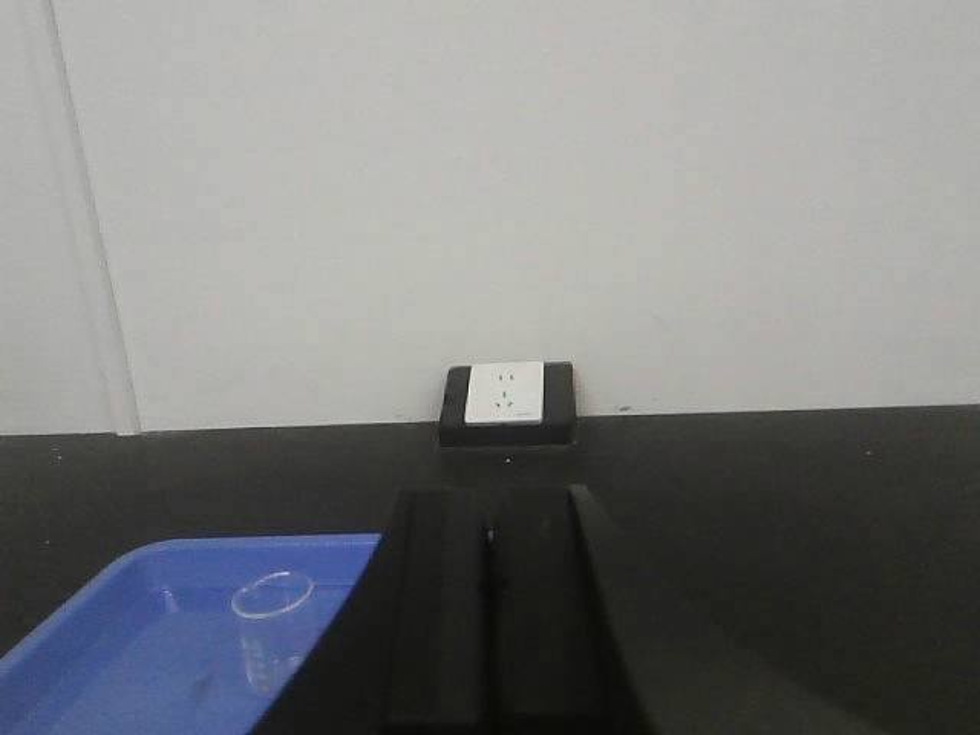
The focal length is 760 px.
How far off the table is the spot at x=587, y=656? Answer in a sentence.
Measured up from the table, the spot at x=587, y=656 is at 24.8 cm.
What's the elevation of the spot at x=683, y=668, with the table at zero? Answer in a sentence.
Measured up from the table, the spot at x=683, y=668 is at 25.2 cm.
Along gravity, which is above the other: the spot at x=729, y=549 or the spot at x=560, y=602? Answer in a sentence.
The one that's higher is the spot at x=560, y=602.
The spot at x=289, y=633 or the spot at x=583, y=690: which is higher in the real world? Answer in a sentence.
The one that's higher is the spot at x=583, y=690.
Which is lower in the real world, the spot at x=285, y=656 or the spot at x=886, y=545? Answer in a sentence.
Of the spot at x=285, y=656 and the spot at x=886, y=545, the spot at x=886, y=545 is lower.
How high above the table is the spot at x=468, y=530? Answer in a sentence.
Measured up from the table, the spot at x=468, y=530 is at 25.2 cm.
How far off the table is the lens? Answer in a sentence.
The camera is 29.9 cm above the table.
